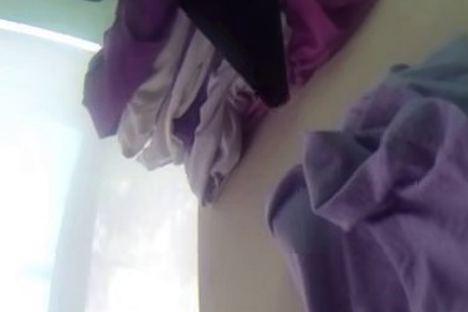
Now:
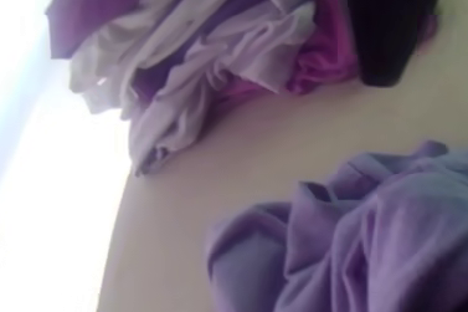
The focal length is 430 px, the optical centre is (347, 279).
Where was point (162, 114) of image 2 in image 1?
[205, 146]
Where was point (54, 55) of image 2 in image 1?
[101, 135]
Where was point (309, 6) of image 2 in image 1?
[283, 15]
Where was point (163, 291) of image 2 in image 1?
[248, 276]
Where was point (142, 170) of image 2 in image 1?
[206, 199]
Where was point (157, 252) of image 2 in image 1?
[236, 251]
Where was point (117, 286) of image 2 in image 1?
[212, 295]
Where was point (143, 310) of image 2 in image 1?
[236, 299]
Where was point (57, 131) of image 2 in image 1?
[127, 203]
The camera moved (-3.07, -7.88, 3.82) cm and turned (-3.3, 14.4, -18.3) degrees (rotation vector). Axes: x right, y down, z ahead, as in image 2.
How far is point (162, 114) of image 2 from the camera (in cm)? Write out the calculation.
In image 1: (205, 146)
Lens distortion: too large to triangulate
Depth by eye ~ 34.7 cm
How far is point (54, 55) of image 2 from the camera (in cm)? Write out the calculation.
In image 1: (101, 135)
Lens distortion: too large to triangulate
Depth by eye ~ 31.4 cm
